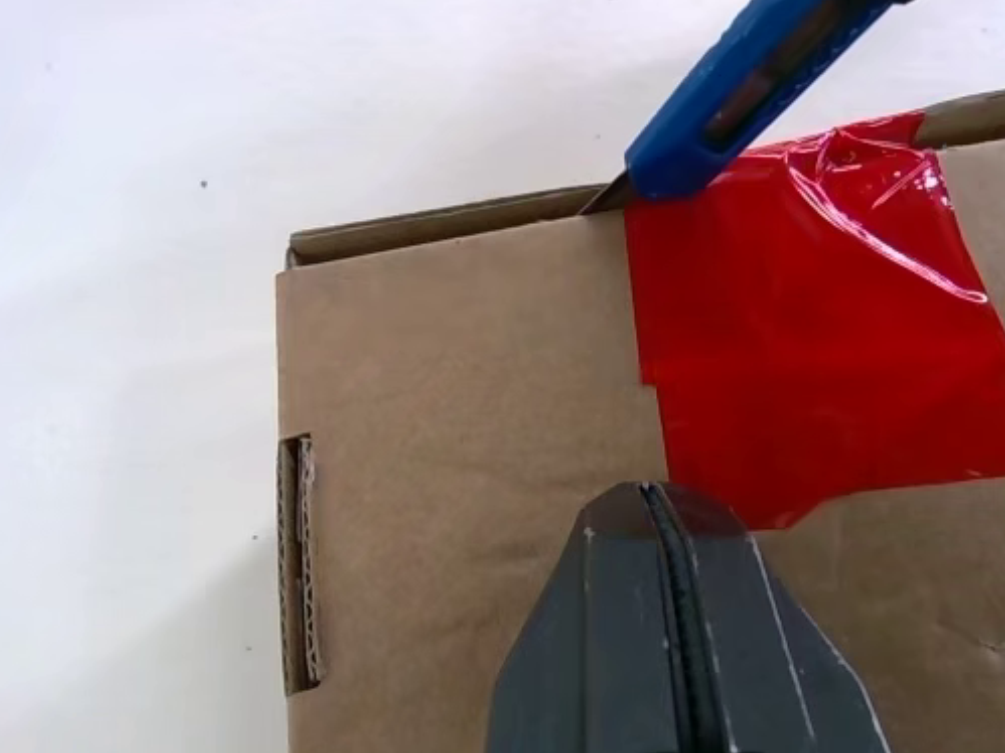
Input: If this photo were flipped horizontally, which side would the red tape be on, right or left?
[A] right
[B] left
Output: [B]
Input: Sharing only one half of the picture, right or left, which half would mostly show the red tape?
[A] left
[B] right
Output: [B]
